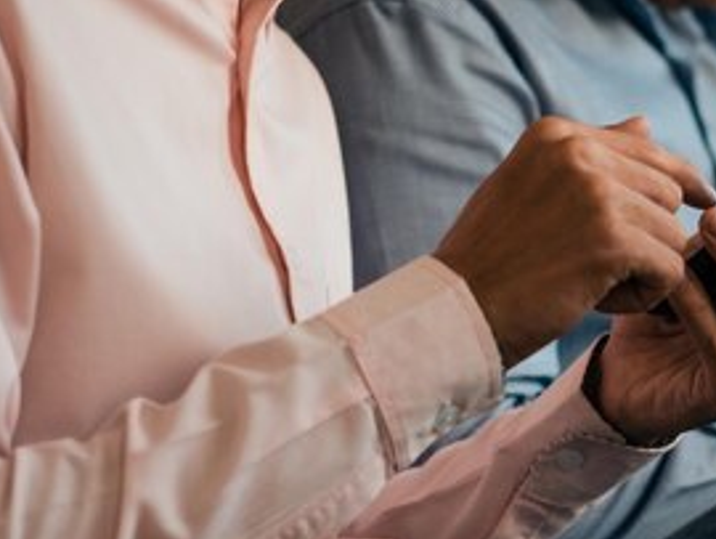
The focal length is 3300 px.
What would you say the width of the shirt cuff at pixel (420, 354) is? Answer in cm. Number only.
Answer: 7.7
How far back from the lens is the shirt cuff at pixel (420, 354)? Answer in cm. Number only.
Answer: 145.4
